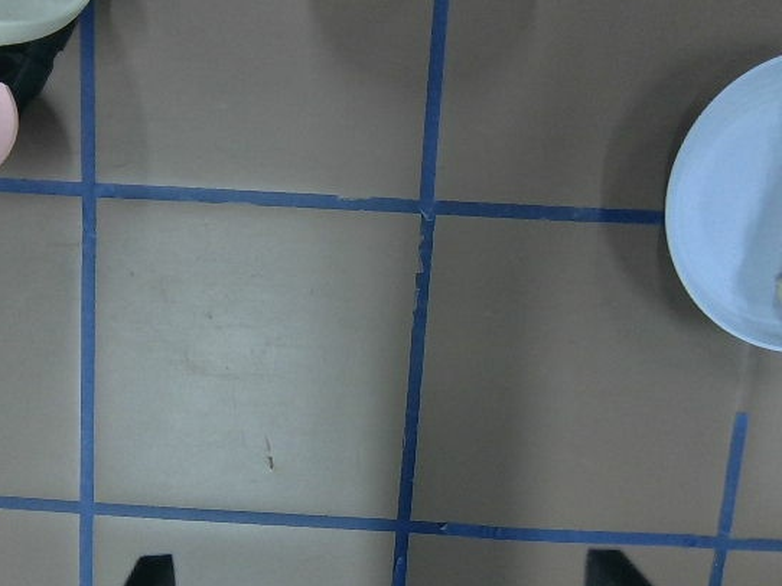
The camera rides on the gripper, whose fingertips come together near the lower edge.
1. Does the hand have to go higher or lower in its camera image to point at the plate at (726, 178)?
up
2. Exercise: find the lateral displacement from the fingertips to the plate at (726, 178). Measure in centimetres.
26.5 to the right
3. How far ahead, along the approach direction, is the plate at (726, 178) from the gripper fingers? Measure in centimetres. Digits only.
32.2
